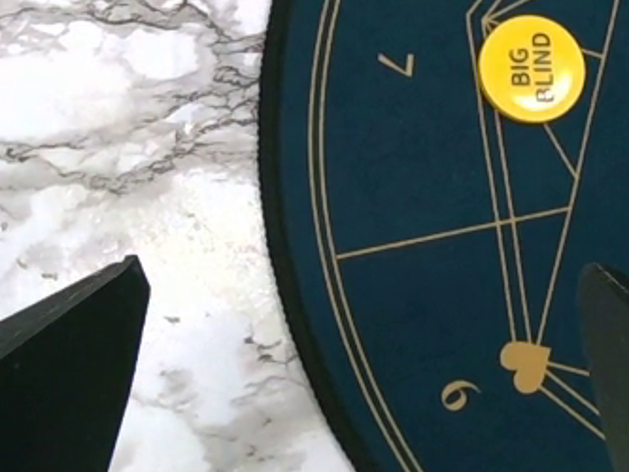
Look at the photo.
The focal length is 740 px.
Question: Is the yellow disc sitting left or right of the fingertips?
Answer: right

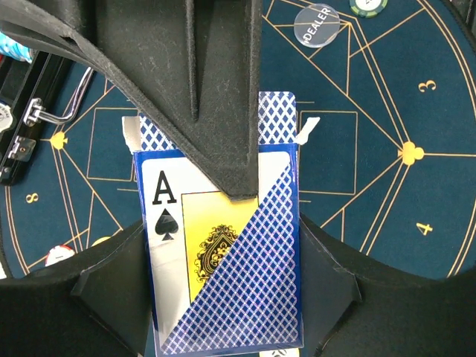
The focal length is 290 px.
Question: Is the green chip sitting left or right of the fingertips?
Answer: right

